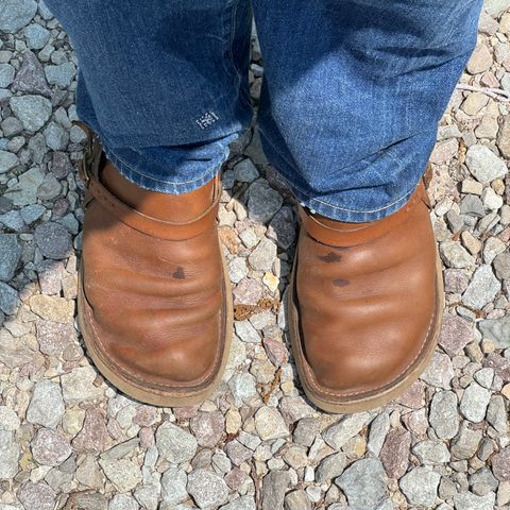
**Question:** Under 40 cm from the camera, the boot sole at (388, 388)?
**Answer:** No.

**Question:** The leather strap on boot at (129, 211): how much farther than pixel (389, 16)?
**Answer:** Looks like 20.5 cm.

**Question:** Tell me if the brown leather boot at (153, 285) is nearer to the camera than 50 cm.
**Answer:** No.

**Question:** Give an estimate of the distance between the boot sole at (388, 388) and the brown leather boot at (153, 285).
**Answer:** 19.2 cm or so.

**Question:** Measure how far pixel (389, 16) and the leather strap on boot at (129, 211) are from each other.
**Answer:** It comes to 28.2 cm.

